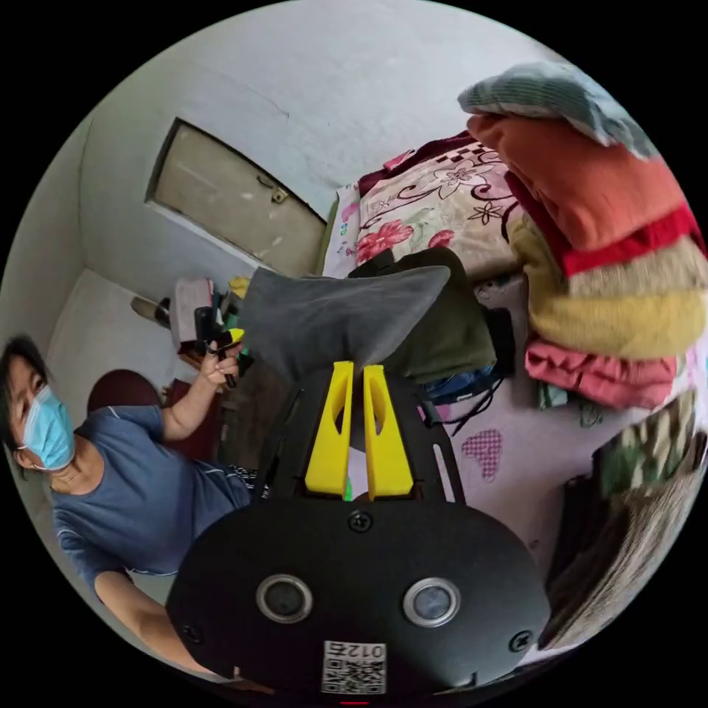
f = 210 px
The distance between the lens and the spot at pixel 445,231 is 21.0 inches.
Comparing how far the spot at pixel 295,245 and the spot at pixel 377,181 are from the camera, the nearer is the spot at pixel 377,181.
The spot at pixel 330,245 sits 40.2 inches from the camera.
